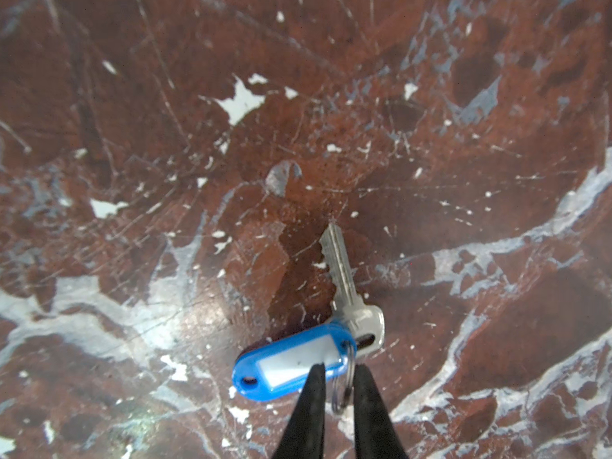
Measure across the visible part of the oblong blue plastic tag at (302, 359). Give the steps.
Physical span ≈ 4.8 cm
Edge pixels: (234, 386), (354, 340)
Span in pixels = √((354 − 234)² + (386 − 340)²) = 129 px
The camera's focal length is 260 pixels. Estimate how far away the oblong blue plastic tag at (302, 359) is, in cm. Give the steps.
Distance = focal length × physical span ÷ span in pixels = 260 × 4.8 ÷ 129 = 9.7 cm
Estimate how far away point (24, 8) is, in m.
0.064
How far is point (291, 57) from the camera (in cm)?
7.6
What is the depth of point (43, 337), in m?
0.086
